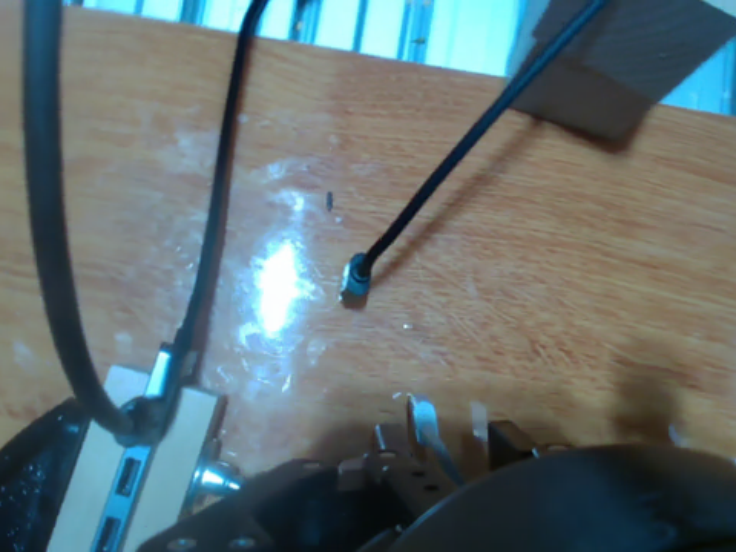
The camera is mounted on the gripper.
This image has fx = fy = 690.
**Depth of the pale plug at (161, 371) from the viewer, in inches? Round it. Just the number.**
9

**Can you tell how far the surface at (439, 77) is from the camera, in inches? Round it. Just the number.**
11

**How much is the distance from the pale plug at (161, 371) to the surface at (632, 120), in inches? Round it. Just the number.**
8

**How far would I have to move to get from the surface at (166, 49) to the surface at (439, 77) in a straight line, in inches? Round it. Just the number.**
4

**The surface at (492, 132): more than 20 inches from the lens or not? Return a boolean.**
False

